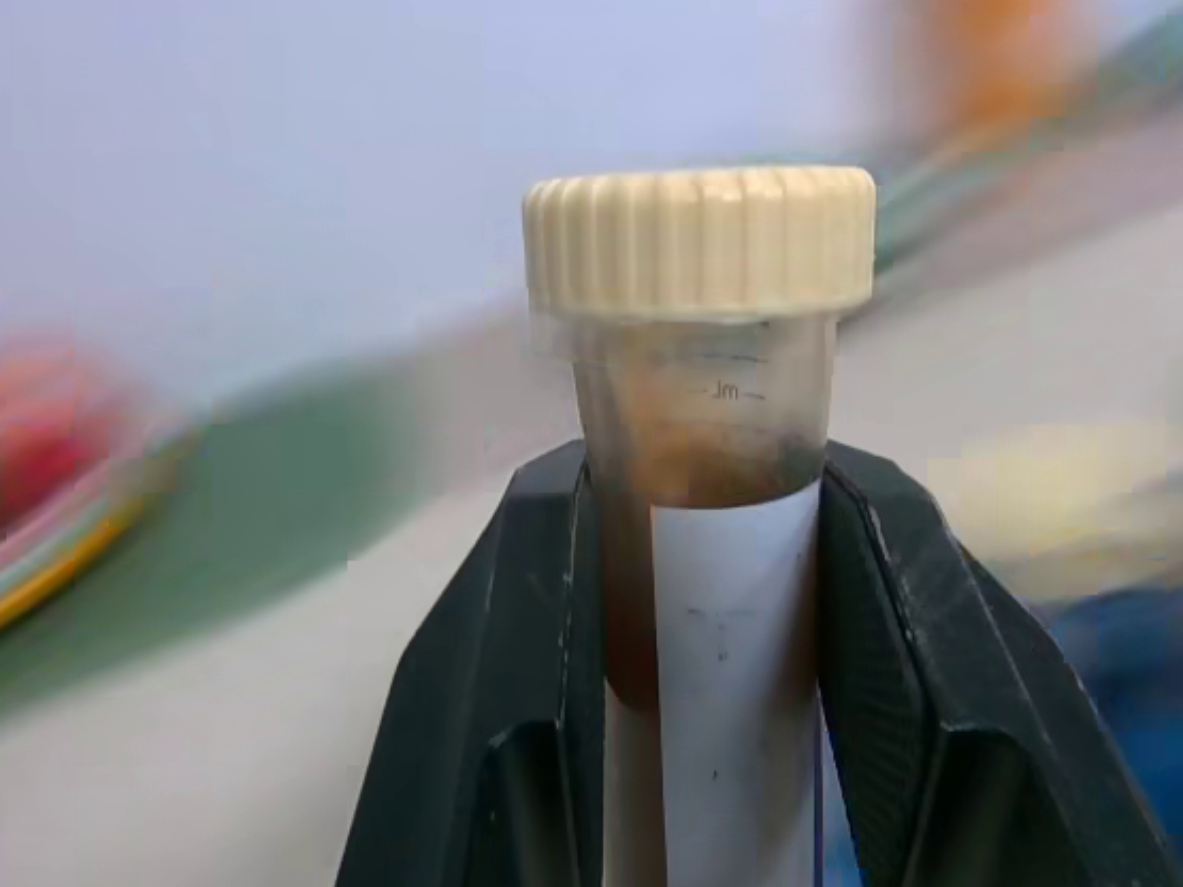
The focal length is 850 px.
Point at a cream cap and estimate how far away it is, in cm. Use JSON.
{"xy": [751, 242], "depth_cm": 7.0}
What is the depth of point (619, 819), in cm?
8.8
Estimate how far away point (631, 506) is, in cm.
7.9
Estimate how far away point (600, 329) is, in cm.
7.5
